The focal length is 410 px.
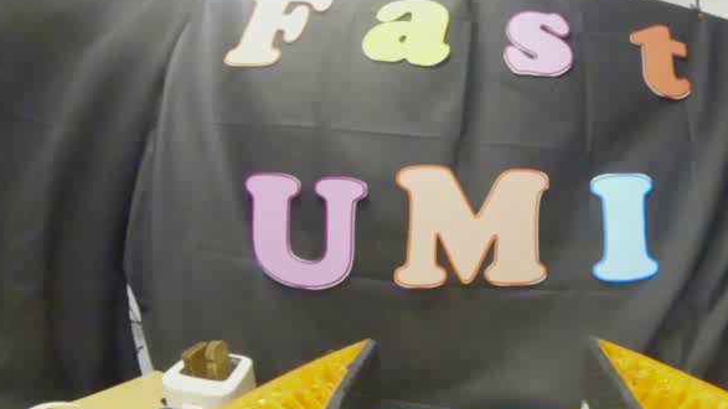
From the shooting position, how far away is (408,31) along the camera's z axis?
1.005 meters

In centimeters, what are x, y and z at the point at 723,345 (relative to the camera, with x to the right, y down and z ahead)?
(82.9, 42.6, 64.0)

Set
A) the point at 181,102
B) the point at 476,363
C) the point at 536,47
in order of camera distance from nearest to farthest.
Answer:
the point at 476,363
the point at 536,47
the point at 181,102

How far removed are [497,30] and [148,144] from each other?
105.1 cm

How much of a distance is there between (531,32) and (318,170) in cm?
69.7

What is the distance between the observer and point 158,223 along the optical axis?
103.0 centimetres

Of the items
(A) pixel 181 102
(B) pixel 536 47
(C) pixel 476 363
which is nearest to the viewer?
(C) pixel 476 363

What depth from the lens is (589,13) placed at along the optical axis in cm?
91.3

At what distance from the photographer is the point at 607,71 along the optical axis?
2.847ft

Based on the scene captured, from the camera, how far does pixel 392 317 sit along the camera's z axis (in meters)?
0.883

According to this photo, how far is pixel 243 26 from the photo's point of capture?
111.8 cm

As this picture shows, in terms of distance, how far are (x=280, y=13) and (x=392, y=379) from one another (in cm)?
118.4

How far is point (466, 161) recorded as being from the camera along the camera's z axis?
91.2 cm

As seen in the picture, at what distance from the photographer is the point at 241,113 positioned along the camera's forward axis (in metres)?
1.053

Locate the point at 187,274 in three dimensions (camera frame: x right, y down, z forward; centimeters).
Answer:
(-47.8, 20.7, 99.3)

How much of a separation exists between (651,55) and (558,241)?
67.3 cm

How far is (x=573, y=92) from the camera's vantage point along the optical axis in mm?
884

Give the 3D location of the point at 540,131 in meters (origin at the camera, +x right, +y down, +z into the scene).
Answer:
(0.412, -0.200, 0.884)

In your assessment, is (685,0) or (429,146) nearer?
(429,146)

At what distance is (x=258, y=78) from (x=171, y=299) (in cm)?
71.5

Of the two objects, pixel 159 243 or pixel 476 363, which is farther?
pixel 159 243

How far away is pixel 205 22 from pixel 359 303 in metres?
1.074
